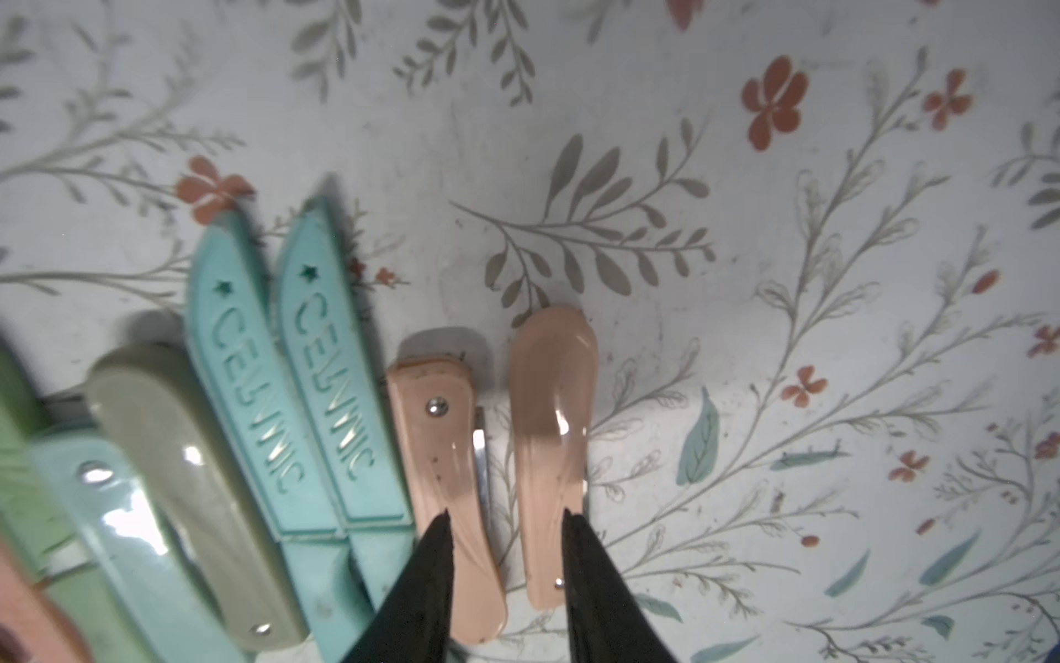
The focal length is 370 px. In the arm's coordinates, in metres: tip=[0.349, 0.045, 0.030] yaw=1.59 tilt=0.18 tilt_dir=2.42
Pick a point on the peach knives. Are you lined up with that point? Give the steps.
Peach knives: pixel (436, 448)
Going straight down, the gripper lands at: (507, 474)
Offset right in the picture ~ -0.020 m
Offset up in the picture ~ 0.017 m
Picture right, in the arm's axes = (cos(yaw), sin(yaw)) = (cos(1.59), sin(1.59)) = (-0.019, 1.000)
Picture up, in the arm's axes = (-sin(yaw), cos(yaw)) = (-1.000, -0.019)
Move = offset right * picture right + offset up * picture up = -0.020 * (-0.019, 1.000) + 0.017 * (-1.000, -0.019) = (-0.017, -0.020) m
Target = tip + move = (0.349, 0.045) + (-0.017, -0.020) = (0.332, 0.025) m
Length of the move = sqrt((-0.017)**2 + (-0.020)**2) = 0.026 m
Lined up (within 0.02 m)? 0.026 >= 0.02, so no
